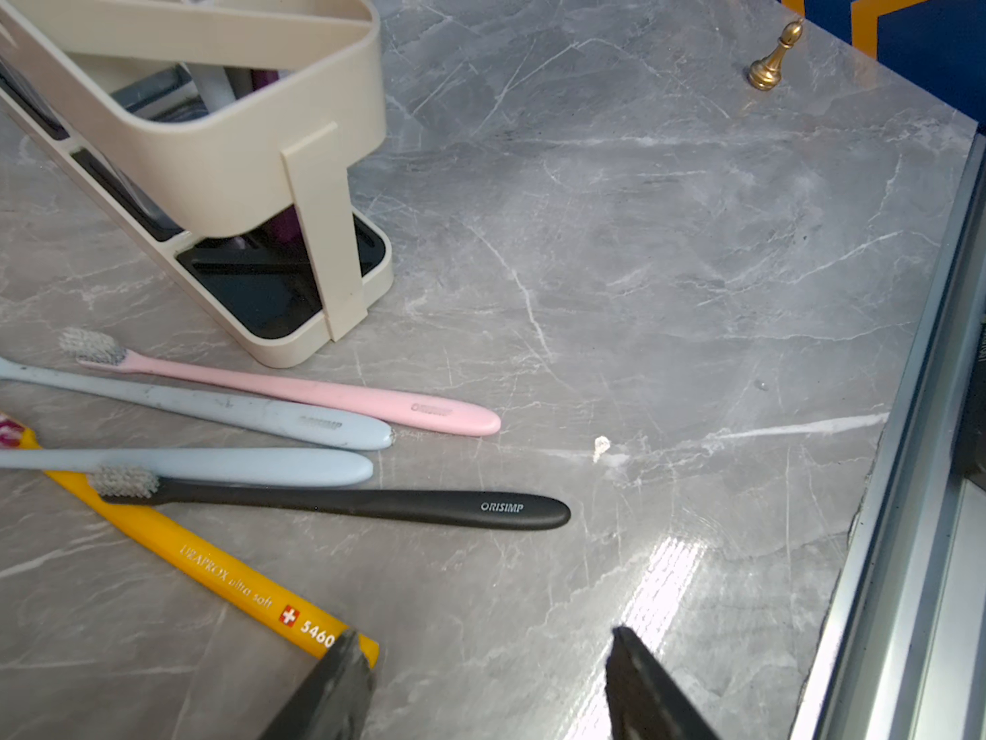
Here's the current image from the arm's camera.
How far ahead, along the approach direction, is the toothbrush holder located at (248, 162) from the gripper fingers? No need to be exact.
8 centimeters
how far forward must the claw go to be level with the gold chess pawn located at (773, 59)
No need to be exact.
36 centimeters
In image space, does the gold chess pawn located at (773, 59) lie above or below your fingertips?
Above
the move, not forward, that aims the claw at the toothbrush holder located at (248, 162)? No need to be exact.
Left 7 centimeters, up 9 centimeters
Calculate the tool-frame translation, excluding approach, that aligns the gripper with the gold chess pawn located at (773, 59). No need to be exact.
Right 22 centimeters, up 15 centimeters
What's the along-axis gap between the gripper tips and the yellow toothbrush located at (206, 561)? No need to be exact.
6 centimeters
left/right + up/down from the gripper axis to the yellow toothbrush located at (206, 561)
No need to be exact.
Left 10 centimeters, down 4 centimeters
